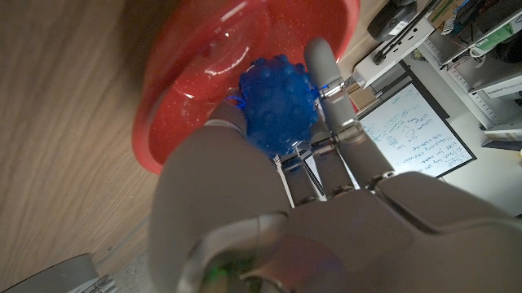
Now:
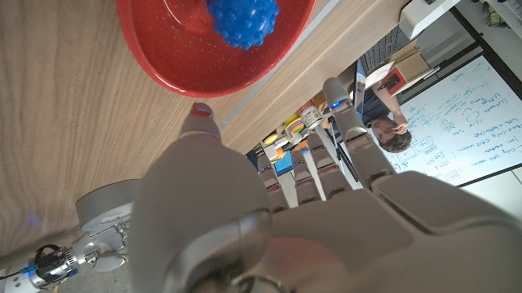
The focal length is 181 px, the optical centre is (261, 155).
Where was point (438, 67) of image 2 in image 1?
[381, 91]
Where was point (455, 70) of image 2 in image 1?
[393, 94]
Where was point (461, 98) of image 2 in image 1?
[400, 118]
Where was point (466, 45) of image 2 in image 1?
[400, 75]
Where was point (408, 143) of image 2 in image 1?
hidden
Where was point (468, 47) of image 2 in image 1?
[401, 76]
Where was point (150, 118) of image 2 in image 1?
[86, 206]
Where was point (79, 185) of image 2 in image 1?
out of view
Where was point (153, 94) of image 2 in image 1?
[88, 187]
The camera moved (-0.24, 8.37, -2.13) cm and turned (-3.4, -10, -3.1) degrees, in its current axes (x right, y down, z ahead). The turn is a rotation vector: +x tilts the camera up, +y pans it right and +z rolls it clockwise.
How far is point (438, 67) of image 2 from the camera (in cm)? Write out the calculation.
In image 1: (381, 91)
Lens distortion: small, but non-square pixels can throw off triangulation
Estimated depth ≈ 145.0 cm
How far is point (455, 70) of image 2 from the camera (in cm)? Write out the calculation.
In image 1: (393, 94)
Lens distortion: small, but non-square pixels can throw off triangulation
Estimated depth ≈ 141.6 cm
